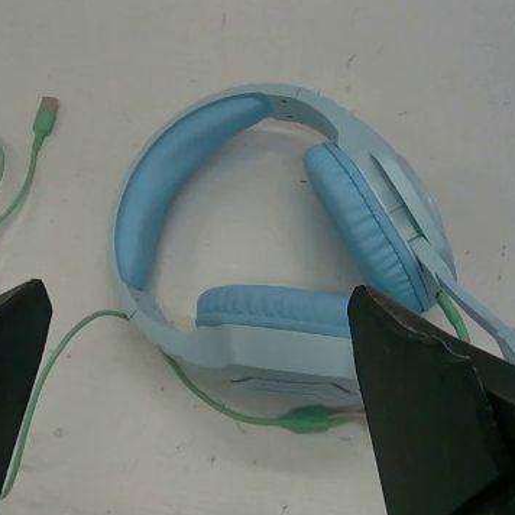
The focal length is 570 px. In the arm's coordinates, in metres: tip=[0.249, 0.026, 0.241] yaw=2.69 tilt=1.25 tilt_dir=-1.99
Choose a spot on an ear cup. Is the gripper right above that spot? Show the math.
Ear cup: at (376, 248)
Where the gripper would land: (233, 372)
Error right in the image ≈ 0.076 m
Error up in the image ≈ 0.063 m
Image right, in the arm's axes = (cos(yaw), sin(yaw)) = (cos(2.69), sin(2.69)) = (-0.900, 0.436)
Image up, in the arm's axes = (-sin(yaw), cos(yaw)) = (-0.436, -0.900)
Move = error right × image right + error up × image up = 0.076 × (-0.900, 0.436) + 0.063 × (-0.436, -0.900) = (-0.096, -0.024) m
Target = tip + move = (0.249, 0.026) + (-0.096, -0.024) = (0.153, 0.002) m
Distance to move = √((-0.096)² + (-0.024)²) = 0.099 m
Lined up (within 0.02 m)? 0.099 ≥ 0.02, so no
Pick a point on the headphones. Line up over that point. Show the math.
Headphones: at (271, 339)
Where the gripper would land: (233, 372)
Error right in the image ≈ 0.020 m
Error up in the image ≈ 0.014 m
Image right, in the arm's axes = (cos(yaw), sin(yaw)) = (cos(2.69), sin(2.69)) = (-0.900, 0.436)
Image up, in the arm's axes = (-sin(yaw), cos(yaw)) = (-0.436, -0.900)
Move = error right × image right + error up × image up = 0.020 × (-0.900, 0.436) + 0.014 × (-0.436, -0.900) = (-0.024, -0.004) m
Target = tip + move = (0.249, 0.026) + (-0.024, -0.004) = (0.225, 0.022) m
Distance to move = √((-0.024)² + (-0.004)²) = 0.024 m
Already lined up (within 0.02 m)? 0.024 ≥ 0.02, so no
